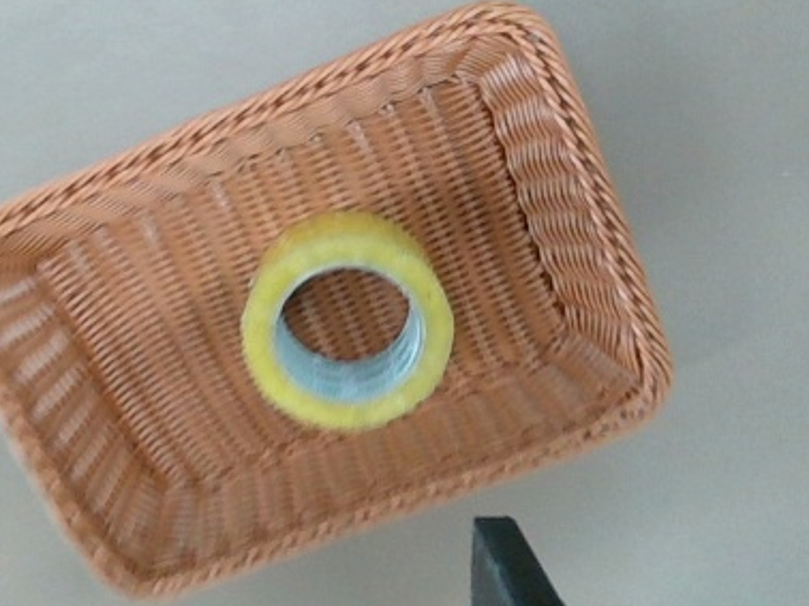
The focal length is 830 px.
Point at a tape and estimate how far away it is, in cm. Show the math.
Pixel: (322, 390)
Opposite edges: (347, 213), (347, 429)
Size in pixels = 429 - 213 = 216 px
Actual size ~ 11.9 cm
Distance = focal length * actual size / size in pixels = 830 * 11.9 / 216 = 45.7 cm
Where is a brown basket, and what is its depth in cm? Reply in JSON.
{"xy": [93, 294], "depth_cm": 49.4}
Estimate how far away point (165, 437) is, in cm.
51.8
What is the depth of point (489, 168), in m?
0.468
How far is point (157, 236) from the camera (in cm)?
48.4
